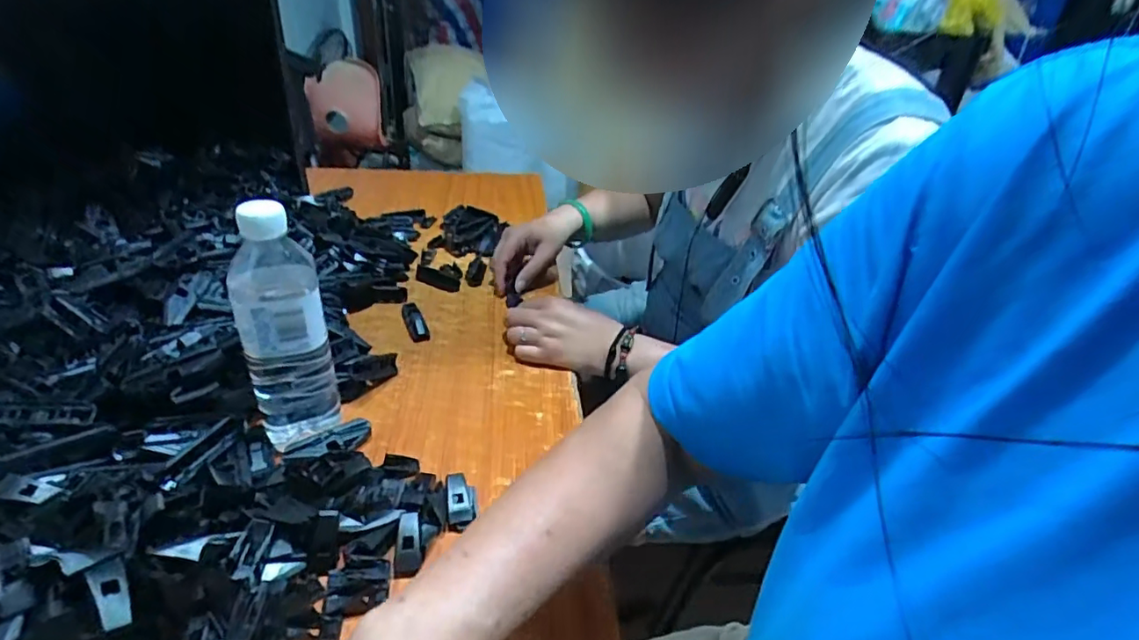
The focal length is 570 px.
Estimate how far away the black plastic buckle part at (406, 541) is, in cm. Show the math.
Edge pixels: (408, 512), (408, 577)
Actual size ≈ 4.6 cm
Size in the image = 577 − 512 = 65 px
Distance from the camera = focal length × actual size ÷ size in the image = 570 × 4.6 ÷ 65 = 40.3 cm
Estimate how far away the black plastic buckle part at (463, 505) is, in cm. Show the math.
Edge pixels: (458, 473), (460, 531)
Actual size ≈ 4.6 cm
Size in the image = √((460 − 458)² + (531 − 473)²) = 58 px
Distance from the camera = focal length × actual size ÷ size in the image = 570 × 4.6 ÷ 58 = 45.2 cm
